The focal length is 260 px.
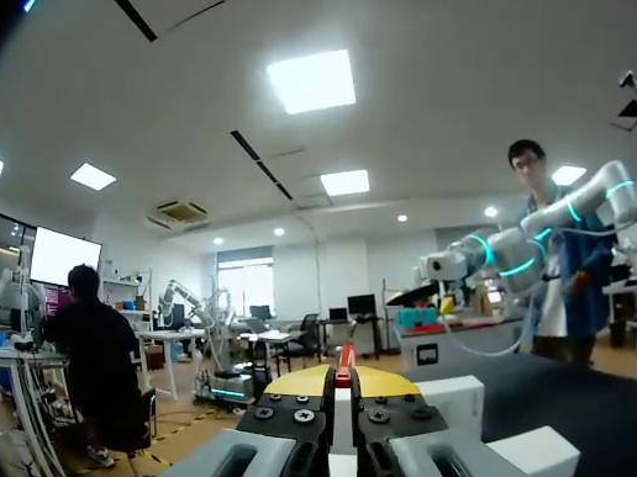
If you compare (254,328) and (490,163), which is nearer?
(254,328)

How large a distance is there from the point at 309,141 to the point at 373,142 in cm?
68.3

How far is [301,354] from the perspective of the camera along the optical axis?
294.0cm

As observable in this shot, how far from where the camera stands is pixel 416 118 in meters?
2.232

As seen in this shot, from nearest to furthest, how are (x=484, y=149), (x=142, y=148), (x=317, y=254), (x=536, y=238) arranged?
(x=536, y=238) → (x=142, y=148) → (x=484, y=149) → (x=317, y=254)

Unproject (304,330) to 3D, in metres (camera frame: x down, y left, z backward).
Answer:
(1.097, 0.184, -2.977)

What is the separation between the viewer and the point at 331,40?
1.401 meters

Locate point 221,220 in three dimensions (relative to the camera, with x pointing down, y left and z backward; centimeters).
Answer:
(-34.2, 172.3, -442.1)

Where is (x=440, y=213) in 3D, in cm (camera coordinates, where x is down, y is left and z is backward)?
(-48.8, -225.0, -449.3)

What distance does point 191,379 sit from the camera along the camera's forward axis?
10.127 ft

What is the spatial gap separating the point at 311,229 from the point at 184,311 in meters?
3.240

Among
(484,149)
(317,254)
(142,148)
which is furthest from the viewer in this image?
(317,254)

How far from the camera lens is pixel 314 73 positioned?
1653 mm

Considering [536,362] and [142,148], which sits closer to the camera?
[536,362]

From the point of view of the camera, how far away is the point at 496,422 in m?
0.293

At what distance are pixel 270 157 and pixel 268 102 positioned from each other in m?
0.849

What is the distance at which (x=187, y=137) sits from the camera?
2233 mm

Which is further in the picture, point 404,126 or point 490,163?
point 490,163

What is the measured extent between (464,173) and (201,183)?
3.603 metres

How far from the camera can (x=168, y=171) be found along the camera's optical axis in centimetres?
274.4

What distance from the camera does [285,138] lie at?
8.225ft

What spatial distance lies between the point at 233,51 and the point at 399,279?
4.624 metres

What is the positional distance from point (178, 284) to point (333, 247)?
10.914ft
